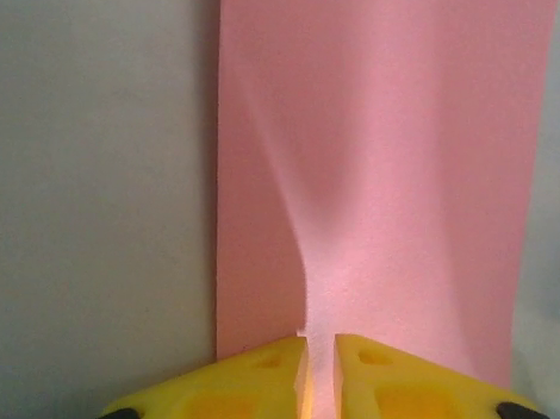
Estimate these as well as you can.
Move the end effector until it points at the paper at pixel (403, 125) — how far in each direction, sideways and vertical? 1.8 cm right, 4.1 cm up
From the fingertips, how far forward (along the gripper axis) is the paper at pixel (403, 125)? 2.4 cm
